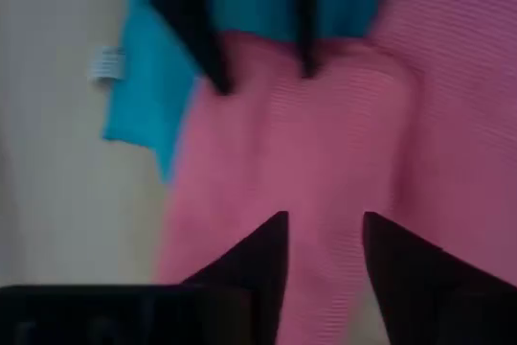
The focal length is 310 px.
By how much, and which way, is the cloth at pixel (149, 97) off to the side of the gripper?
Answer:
Left 9.8 centimetres.
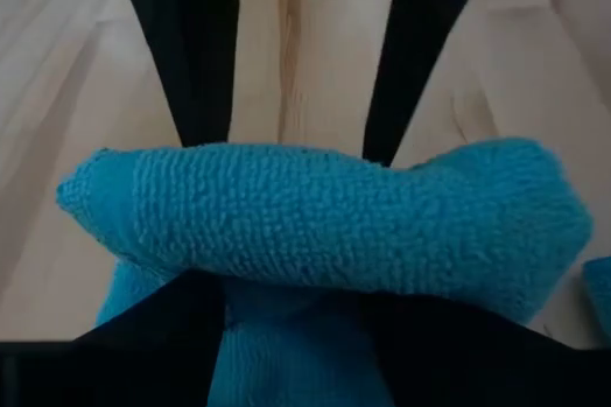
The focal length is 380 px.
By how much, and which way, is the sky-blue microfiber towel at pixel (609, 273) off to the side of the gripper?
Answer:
Right 8.5 centimetres.
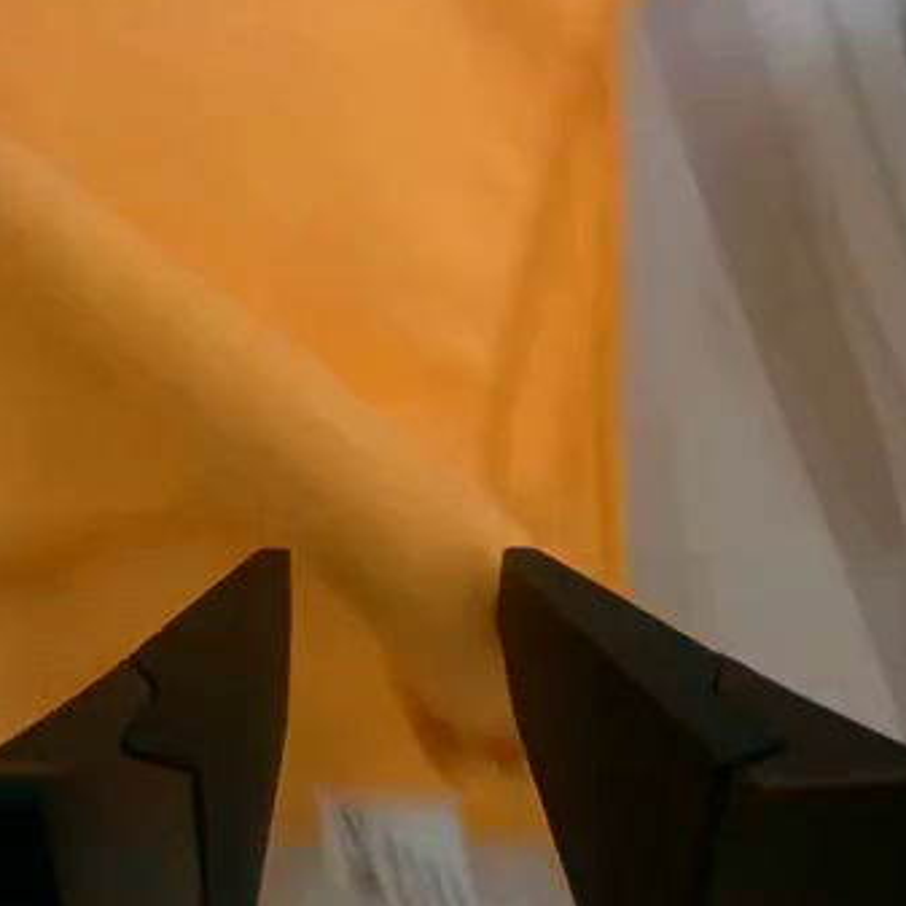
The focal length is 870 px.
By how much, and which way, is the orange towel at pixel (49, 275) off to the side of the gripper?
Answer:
Left 5.3 centimetres.
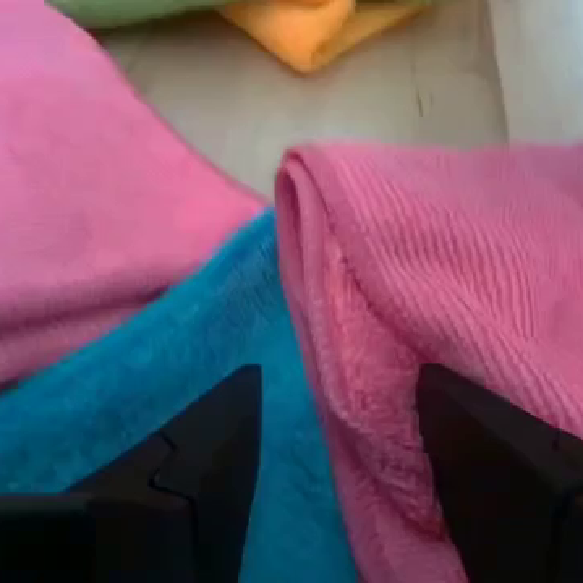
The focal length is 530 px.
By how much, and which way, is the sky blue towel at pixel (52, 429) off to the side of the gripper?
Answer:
Left 5.3 centimetres.
